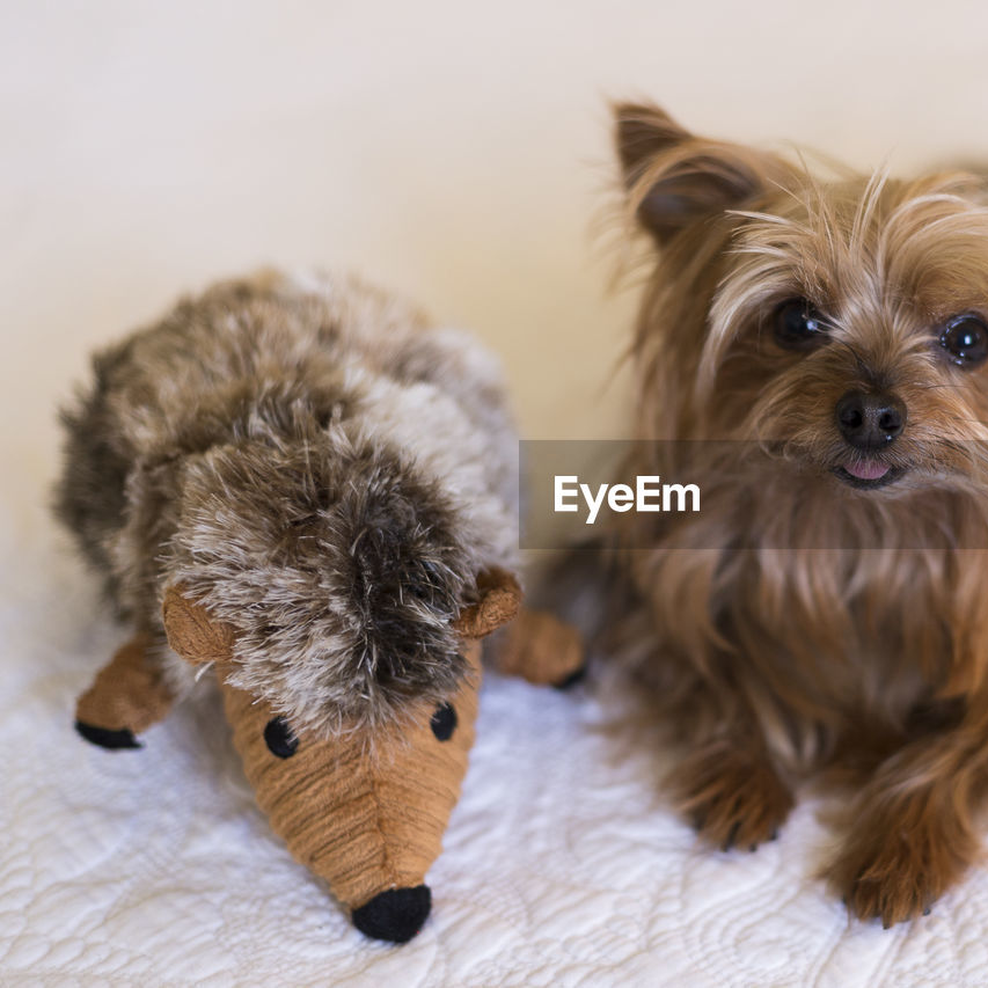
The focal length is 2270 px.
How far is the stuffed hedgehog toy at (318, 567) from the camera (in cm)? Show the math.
Edges: (365, 286), (365, 936)
Actual size ≈ 16.3 cm
Size in pixels = 936 − 286 = 650 px
Depth = focal length × actual size / size in pixels = 2270 × 16.3 / 650 = 56.9 cm
